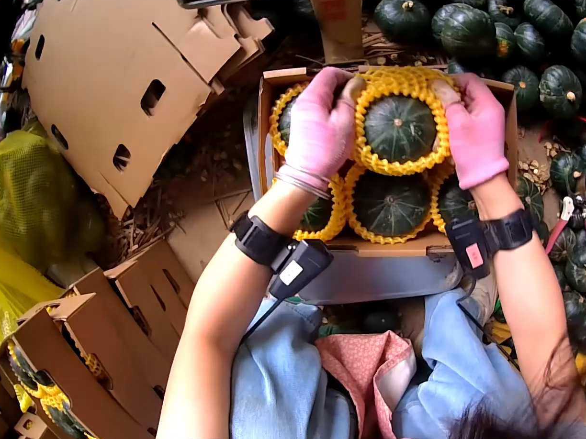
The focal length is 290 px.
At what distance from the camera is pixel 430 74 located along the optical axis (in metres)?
0.236

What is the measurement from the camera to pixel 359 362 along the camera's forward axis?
0.377 m

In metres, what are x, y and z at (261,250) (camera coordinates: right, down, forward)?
(-0.030, 0.029, 0.273)

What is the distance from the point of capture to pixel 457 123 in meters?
0.224

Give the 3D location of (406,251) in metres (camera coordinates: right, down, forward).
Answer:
(0.135, 0.037, 0.332)

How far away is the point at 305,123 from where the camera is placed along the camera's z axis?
257 millimetres

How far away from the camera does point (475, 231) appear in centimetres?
24.4

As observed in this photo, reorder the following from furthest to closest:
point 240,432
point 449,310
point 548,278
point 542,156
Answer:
point 542,156 > point 449,310 > point 548,278 > point 240,432

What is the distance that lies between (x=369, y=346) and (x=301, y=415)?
0.725ft

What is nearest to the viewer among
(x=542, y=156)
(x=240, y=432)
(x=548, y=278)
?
(x=240, y=432)

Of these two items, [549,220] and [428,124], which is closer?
[428,124]

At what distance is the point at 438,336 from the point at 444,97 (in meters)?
0.326

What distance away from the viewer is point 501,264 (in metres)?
0.246

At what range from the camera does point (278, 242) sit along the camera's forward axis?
27.9cm

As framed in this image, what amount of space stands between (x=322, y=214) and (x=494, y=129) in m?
0.213

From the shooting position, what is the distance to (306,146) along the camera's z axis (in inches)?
10.08

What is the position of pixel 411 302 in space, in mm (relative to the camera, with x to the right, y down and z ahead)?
(235, 166, 539)

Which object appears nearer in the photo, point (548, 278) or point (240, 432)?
point (240, 432)

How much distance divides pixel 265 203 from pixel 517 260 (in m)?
0.255

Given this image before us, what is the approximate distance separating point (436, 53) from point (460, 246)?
0.343m

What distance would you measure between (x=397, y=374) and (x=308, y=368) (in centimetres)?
17.1

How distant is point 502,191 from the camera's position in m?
0.224

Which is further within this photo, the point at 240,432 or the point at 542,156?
the point at 542,156
